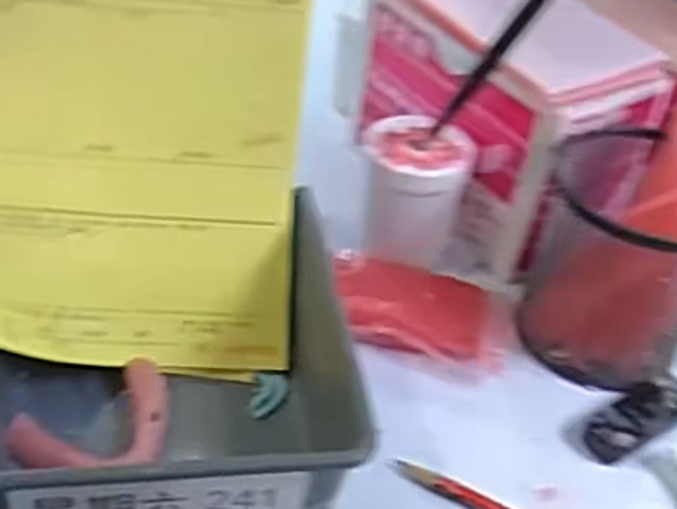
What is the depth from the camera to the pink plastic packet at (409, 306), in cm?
48.7
